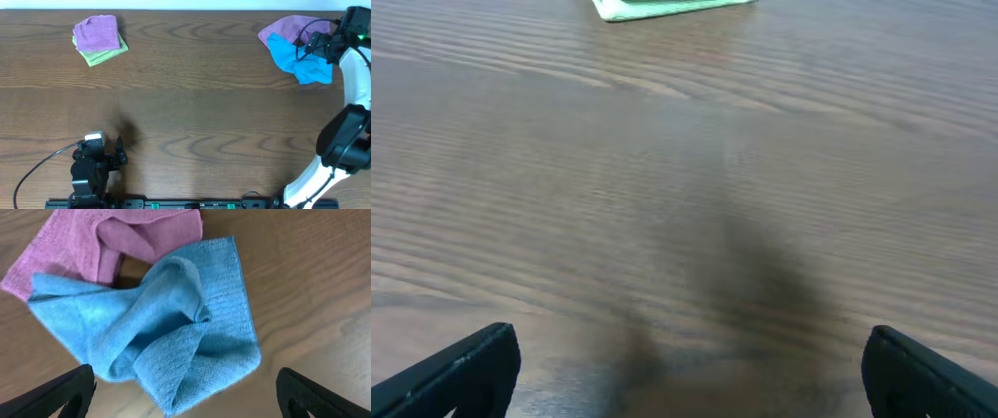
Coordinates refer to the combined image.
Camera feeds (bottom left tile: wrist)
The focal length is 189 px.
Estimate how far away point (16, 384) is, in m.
0.225
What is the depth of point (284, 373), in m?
0.086
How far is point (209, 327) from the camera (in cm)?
23.0
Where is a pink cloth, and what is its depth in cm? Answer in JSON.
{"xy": [116, 238], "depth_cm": 20.1}
